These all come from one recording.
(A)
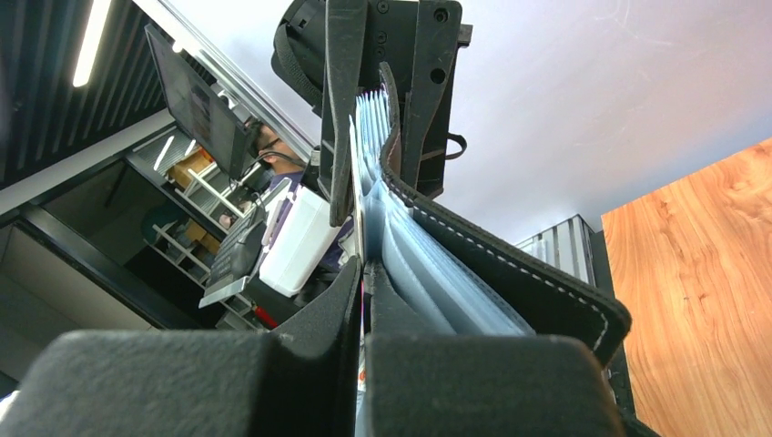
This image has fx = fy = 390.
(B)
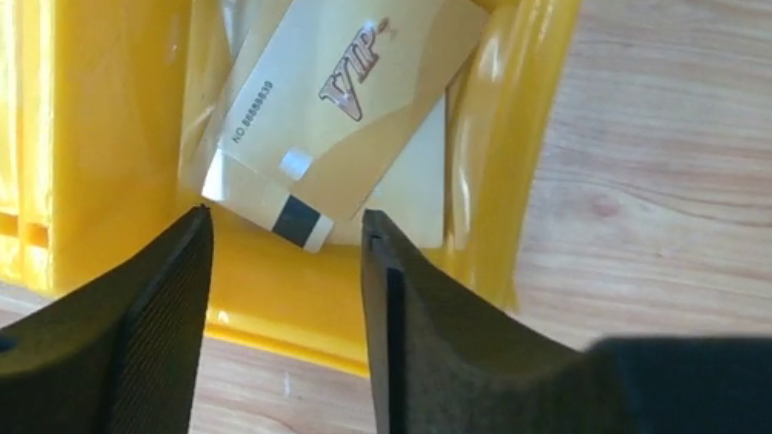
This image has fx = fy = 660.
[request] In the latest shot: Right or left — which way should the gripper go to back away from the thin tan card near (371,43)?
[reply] left
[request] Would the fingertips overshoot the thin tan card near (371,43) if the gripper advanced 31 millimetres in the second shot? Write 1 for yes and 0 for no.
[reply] 0
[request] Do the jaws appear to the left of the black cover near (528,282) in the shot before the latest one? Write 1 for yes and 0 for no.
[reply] 1
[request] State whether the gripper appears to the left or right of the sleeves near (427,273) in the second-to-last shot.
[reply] left
